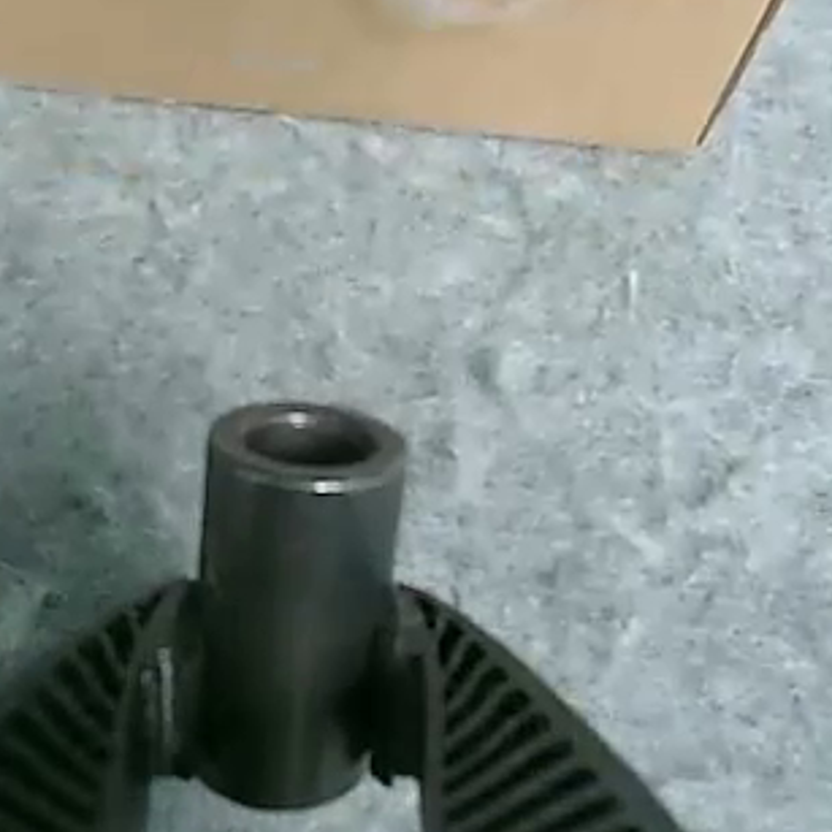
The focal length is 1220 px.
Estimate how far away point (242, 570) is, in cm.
11.8
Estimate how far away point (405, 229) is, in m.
0.24
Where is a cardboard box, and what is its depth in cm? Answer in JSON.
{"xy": [345, 4], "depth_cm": 22.7}
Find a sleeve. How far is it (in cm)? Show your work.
Pixel: (299, 510)
Opposite edges: (276, 809), (310, 401)
Apparent span = √((310 − 276)² + (809 − 401)²) = 409 px
Actual span ≈ 4.2 cm
Distance = focal length × actual span / apparent span = 1220 × 4.2 / 409 = 12.5 cm
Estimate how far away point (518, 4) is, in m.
0.23
